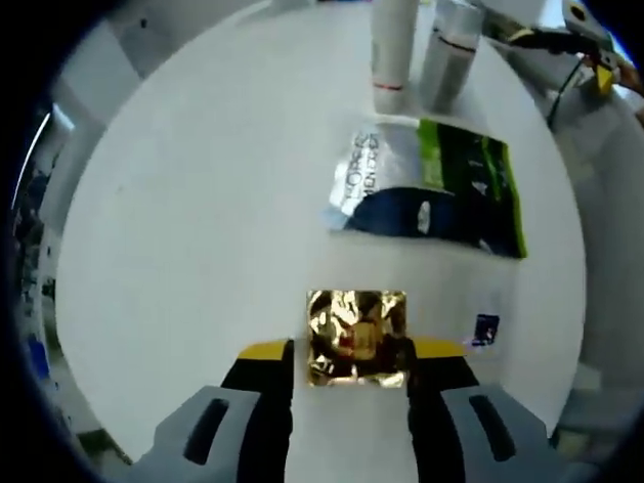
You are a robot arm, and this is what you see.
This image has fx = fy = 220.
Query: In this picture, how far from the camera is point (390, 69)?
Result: Estimated at 4.7 inches.
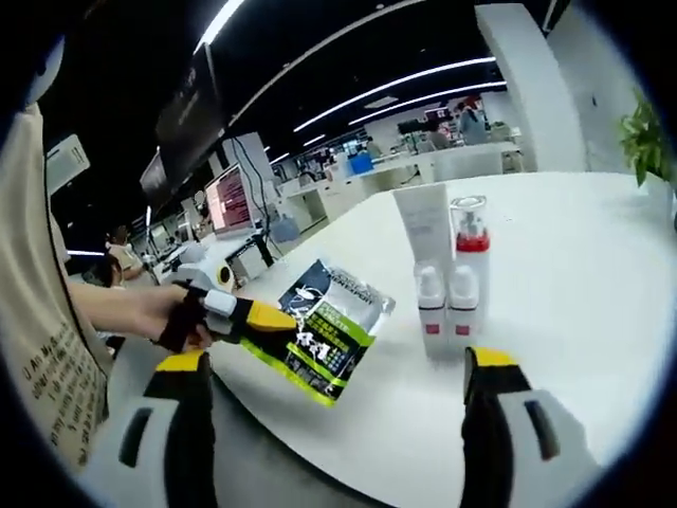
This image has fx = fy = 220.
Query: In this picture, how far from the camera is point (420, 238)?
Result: Estimated at 9.3 inches.
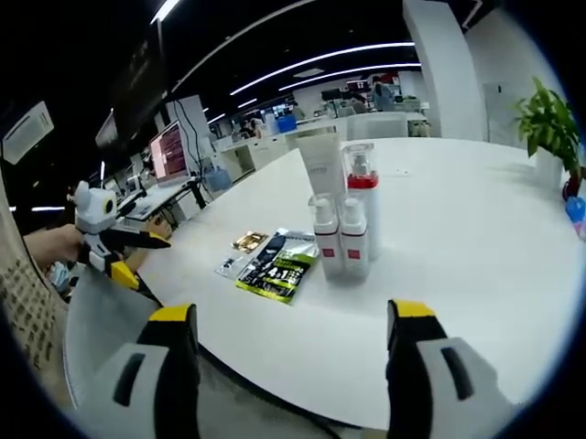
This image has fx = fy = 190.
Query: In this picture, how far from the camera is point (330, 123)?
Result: Estimated at 104.9 inches.
